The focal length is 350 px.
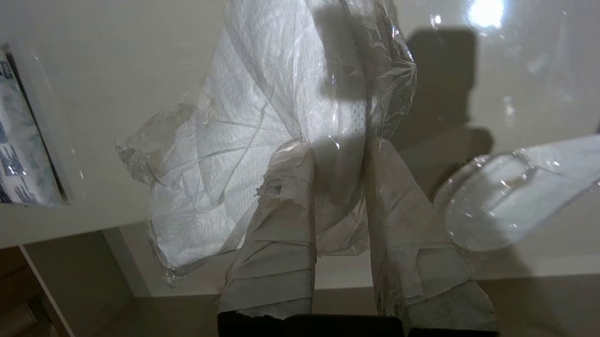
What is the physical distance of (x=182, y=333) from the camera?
0.654 metres

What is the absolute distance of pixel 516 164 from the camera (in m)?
0.403

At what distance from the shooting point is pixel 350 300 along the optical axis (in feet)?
1.799

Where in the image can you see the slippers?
(240, 150)

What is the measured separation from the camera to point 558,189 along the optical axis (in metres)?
0.400

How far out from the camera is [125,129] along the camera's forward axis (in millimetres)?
516

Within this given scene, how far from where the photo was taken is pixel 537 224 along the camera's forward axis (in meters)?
0.428

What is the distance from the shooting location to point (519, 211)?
1.386 feet

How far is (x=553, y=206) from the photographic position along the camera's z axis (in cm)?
41.3
